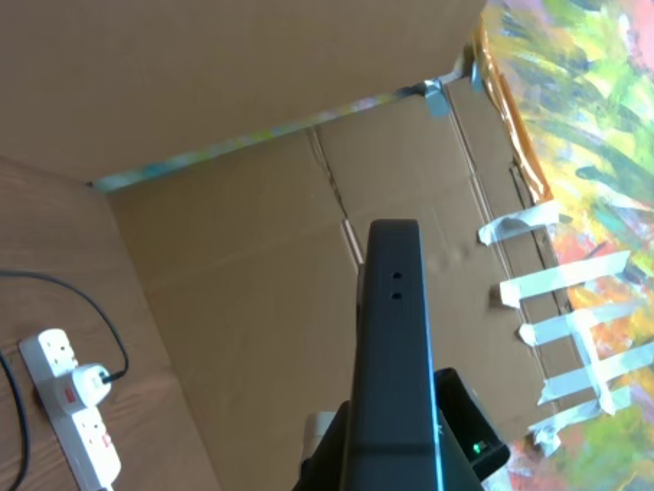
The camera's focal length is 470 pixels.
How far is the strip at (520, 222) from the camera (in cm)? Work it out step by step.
True span: about 19.1 cm
Opposite edges: (478, 236), (557, 210)
Span in the image = sqrt((557 - 478)^2 + (236 - 210)^2) = 83 px
Distance = focal length * true span / span in the image = 470 * 19.1 / 83 = 108.2 cm
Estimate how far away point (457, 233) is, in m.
1.024
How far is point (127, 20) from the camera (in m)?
0.479
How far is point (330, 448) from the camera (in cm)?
7.2
